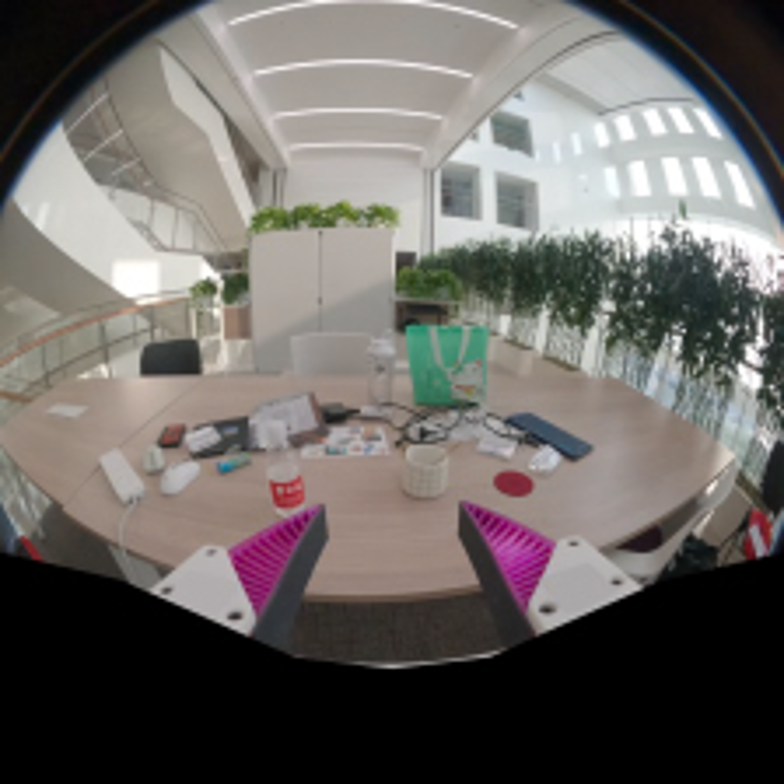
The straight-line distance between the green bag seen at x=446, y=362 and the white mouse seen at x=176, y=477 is 30.7 inches.
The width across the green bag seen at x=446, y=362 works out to 8.9 inches.
